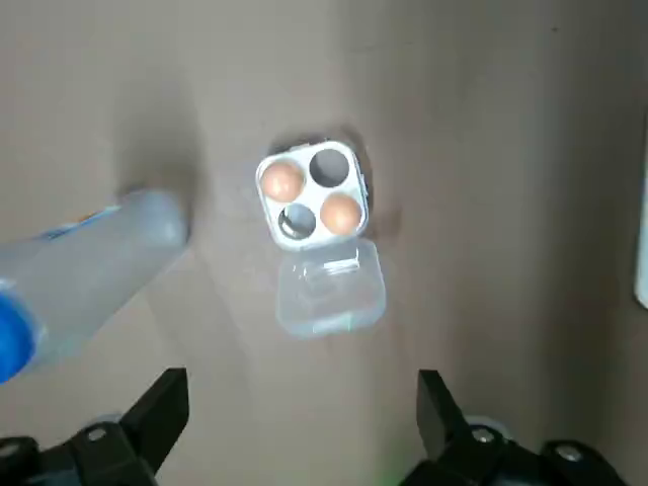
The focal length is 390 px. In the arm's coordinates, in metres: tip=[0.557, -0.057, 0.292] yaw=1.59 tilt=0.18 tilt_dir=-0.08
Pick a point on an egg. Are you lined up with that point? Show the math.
Egg: pixel (340, 213)
Spot straight below the gripper: (326, 221)
Gap right in the picture ≈ 0.015 m
Gap up in the picture ≈ 0.010 m
Picture right, in the arm's axes = (cos(yaw), sin(yaw)) = (cos(1.59), sin(1.59)) = (-0.019, 1.000)
Picture up, in the arm's axes = (-sin(yaw), cos(yaw)) = (-1.000, -0.019)
Move = gap right × picture right + gap up × picture up = 0.015 × (-0.019, 1.000) + 0.010 × (-1.000, -0.019) = (-0.010, 0.015) m
New position = tip + move = (0.557, -0.057) + (-0.010, 0.015) = (0.547, -0.042) m
Length of the move = √((-0.010)² + 0.015²) = 0.018 m
Lined up (within 0.02 m)? 0.018 < 0.02, so yes
